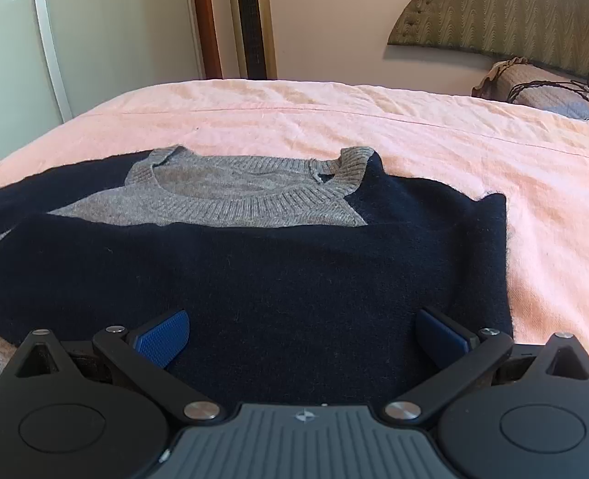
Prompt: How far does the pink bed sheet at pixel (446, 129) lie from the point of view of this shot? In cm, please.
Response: Somewhere near 28.8 centimeters.

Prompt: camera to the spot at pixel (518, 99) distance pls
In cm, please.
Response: Looks like 61.5 centimeters.

